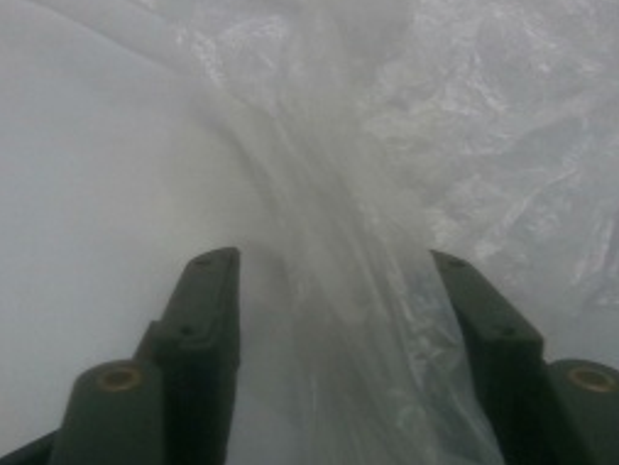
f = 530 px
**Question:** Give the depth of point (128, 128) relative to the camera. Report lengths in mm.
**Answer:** 124 mm

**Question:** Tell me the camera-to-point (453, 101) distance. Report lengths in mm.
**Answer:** 138 mm

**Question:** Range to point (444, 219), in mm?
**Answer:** 121 mm

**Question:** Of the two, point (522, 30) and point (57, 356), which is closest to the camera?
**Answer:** point (57, 356)

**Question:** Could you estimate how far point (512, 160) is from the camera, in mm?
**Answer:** 130 mm

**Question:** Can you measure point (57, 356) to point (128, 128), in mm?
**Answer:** 55 mm

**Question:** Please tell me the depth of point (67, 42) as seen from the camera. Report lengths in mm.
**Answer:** 141 mm

